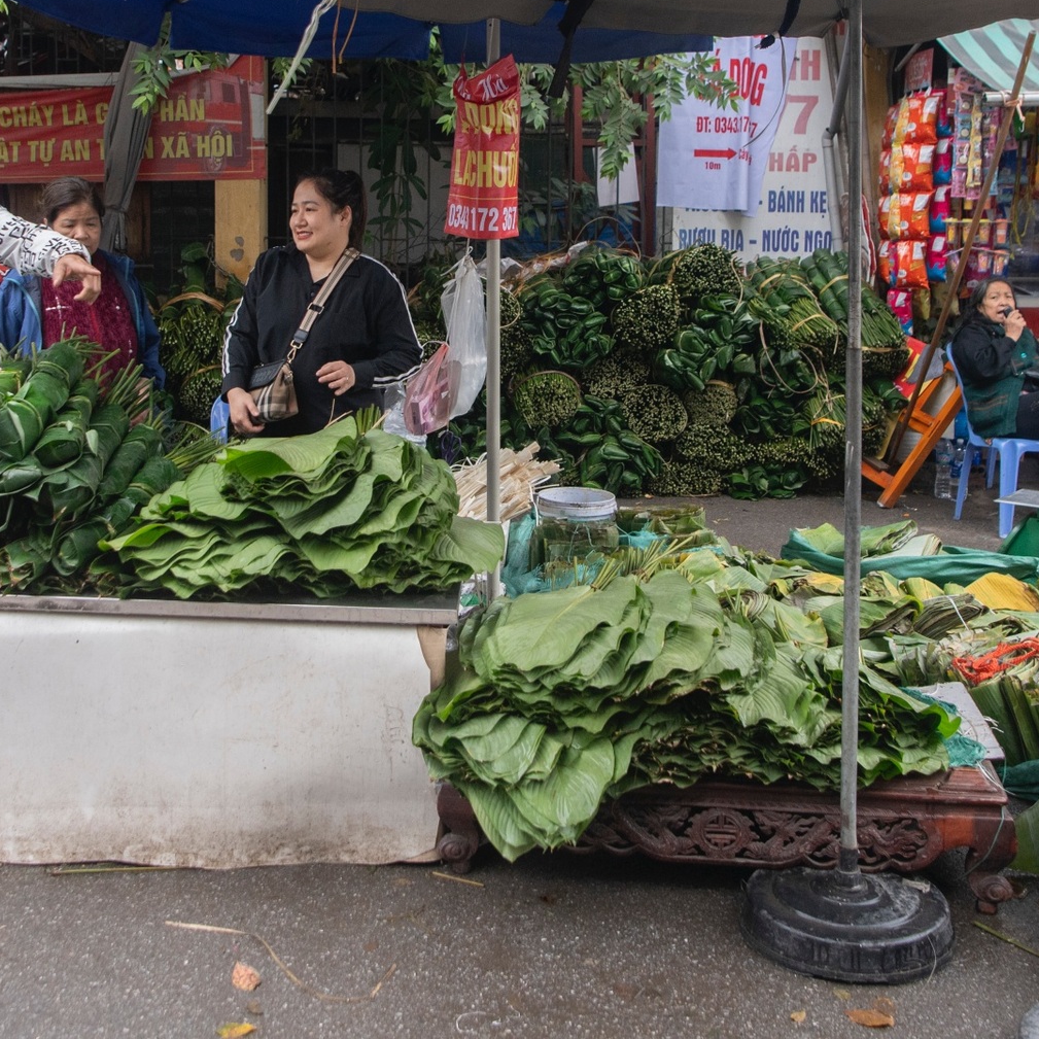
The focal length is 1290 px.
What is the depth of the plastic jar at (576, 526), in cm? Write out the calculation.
Endpoints: (534, 532), (619, 532)
True span ≈ 26.1 cm
Apparent span = 619 - 534 = 85 px
Depth = focal length * true span / apparent span = 1290 * 26.1 / 85 = 396.1 cm
